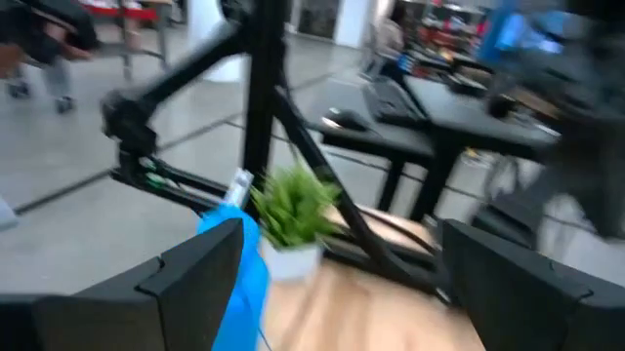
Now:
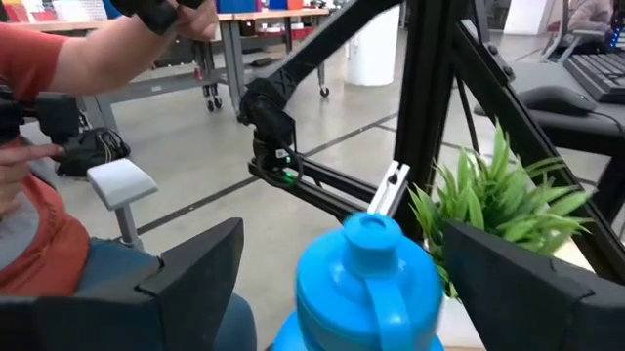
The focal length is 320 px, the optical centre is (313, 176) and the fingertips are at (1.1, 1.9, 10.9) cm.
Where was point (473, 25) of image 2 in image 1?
[282, 88]
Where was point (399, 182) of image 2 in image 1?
[244, 184]
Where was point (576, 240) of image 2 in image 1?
[341, 211]
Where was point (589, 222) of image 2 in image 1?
[343, 201]
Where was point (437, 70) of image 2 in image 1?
[264, 113]
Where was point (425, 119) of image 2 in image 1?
[259, 143]
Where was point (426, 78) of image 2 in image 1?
[258, 118]
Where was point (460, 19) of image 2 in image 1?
[275, 84]
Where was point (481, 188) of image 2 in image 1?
[290, 186]
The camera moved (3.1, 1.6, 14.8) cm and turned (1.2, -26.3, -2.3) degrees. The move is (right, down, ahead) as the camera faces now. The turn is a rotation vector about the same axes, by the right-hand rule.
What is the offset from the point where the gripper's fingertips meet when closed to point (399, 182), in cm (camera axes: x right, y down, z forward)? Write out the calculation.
Same point in image 1: (244, 184)
Lens distortion: small
With the camera's turn undone = (244, 184) rotated by (-1.2, 26.3, 2.3) degrees = (393, 191)
Shift in y = 191 - 182 = 9 px, too small to triangulate
Estimated depth ≈ 31.2 cm
Right of the camera = (x - centre x) · depth / focal length = (399 - 313) · 31.2 / 320 = 8.4 cm
Down from the camera = (y - centre y) · depth / focal length = (182 - 176) · 31.2 / 320 = 0.6 cm
Offset = (right, down, depth) - fingertips = (8.4, 0.6, 31.2) - (1.1, 1.9, 10.9) = (7.3, -1.3, 20.3) cm
Would the fingertips close on that exact spot? no
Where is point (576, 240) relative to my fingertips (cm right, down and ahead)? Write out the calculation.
Same point in image 1: (341, 211)
Lens distortion: too large to triangulate
Estimated depth ≈ 24.1 cm
Right of the camera ≈ 20.1 cm
Down from the camera ≈ 4.9 cm
Offset = (right, down, depth) - fingertips = (20.1, 4.9, 24.1) - (1.1, 1.9, 10.9) = (19.0, 3.0, 13.2) cm
Would the fingertips close on that exact spot? no
